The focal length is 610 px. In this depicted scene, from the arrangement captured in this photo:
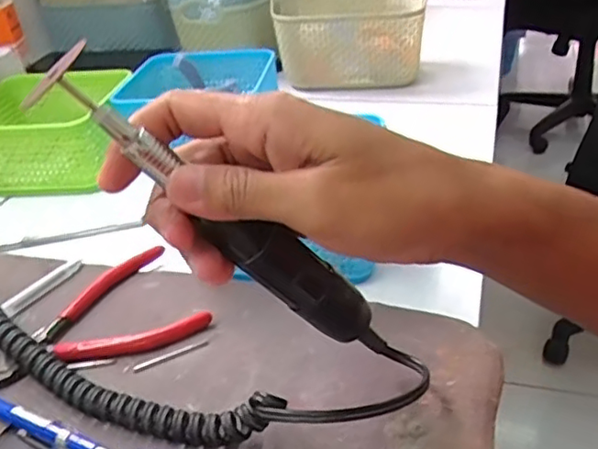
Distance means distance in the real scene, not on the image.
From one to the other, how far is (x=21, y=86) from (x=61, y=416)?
1.300 feet

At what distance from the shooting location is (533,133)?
6.729 ft

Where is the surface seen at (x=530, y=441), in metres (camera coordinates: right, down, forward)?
(0.425, 0.398, 1.095)

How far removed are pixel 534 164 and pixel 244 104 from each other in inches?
79.04

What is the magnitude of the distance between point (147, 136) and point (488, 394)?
21.0cm

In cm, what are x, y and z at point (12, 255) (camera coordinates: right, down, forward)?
(-20.6, 2.2, 45.7)

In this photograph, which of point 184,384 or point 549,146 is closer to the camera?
point 184,384

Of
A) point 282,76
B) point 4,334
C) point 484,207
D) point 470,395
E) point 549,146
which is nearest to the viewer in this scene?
point 484,207

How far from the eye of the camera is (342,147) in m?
0.226

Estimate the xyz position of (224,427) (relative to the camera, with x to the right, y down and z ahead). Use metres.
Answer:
(-0.034, 0.094, 0.288)

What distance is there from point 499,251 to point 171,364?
0.195m

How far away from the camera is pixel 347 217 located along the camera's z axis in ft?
0.729

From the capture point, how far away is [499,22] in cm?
79.5

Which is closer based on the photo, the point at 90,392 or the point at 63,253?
the point at 90,392

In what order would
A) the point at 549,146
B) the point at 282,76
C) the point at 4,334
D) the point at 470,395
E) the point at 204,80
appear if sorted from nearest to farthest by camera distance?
1. the point at 470,395
2. the point at 4,334
3. the point at 204,80
4. the point at 282,76
5. the point at 549,146

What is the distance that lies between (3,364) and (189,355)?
0.336ft

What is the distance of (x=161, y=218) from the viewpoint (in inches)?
9.67

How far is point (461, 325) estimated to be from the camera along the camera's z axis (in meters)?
0.349

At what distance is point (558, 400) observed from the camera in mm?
1064

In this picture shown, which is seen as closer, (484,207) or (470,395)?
(484,207)

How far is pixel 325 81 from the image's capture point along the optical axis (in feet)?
2.202

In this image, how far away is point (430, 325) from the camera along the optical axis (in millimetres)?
353

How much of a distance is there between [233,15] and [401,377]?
494 millimetres
